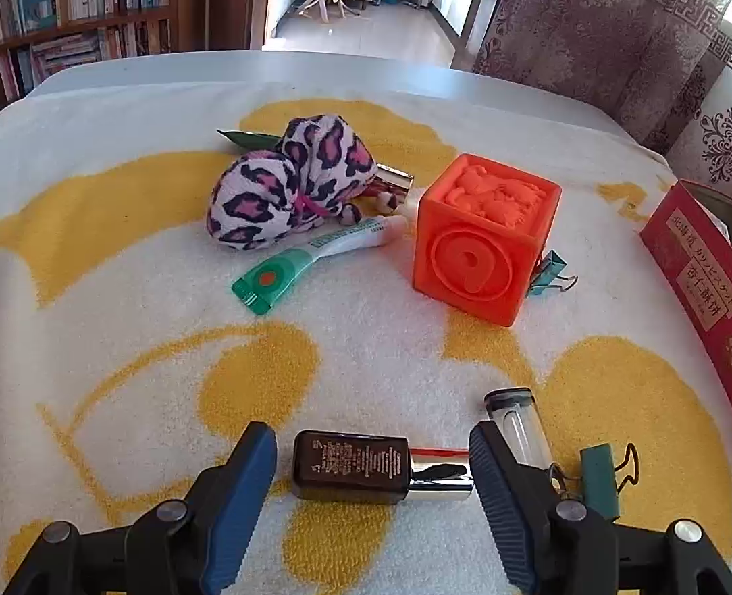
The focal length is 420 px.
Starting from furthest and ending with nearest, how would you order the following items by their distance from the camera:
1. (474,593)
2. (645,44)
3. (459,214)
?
(645,44) → (459,214) → (474,593)

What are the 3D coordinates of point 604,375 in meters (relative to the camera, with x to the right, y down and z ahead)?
(0.121, 0.038, 0.183)

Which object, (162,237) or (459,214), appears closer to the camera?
(459,214)

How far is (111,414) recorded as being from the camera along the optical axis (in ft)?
0.433

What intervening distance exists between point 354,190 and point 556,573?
0.180m

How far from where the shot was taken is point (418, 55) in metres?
2.516

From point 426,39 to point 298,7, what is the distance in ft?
3.426

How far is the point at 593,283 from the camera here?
228mm

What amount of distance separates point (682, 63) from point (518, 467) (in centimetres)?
59.5

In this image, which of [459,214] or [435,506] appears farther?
[459,214]

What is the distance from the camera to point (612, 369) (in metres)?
0.186

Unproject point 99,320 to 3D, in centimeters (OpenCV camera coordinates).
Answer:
(-11.9, 0.9, 15.8)

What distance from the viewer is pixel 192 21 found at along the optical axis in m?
0.969

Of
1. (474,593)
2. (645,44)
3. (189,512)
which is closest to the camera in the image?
(189,512)

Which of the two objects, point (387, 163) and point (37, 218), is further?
point (387, 163)

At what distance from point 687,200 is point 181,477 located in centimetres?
34.3

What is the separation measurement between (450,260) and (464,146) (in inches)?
6.76

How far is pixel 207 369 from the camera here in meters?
0.153

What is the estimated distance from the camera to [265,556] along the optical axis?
0.112 meters

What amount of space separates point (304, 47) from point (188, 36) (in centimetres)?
152.5

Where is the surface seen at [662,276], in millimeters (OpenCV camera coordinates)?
(221, -19, 253)

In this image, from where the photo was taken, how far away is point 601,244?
0.258 metres

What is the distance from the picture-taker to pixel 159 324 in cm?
16.2
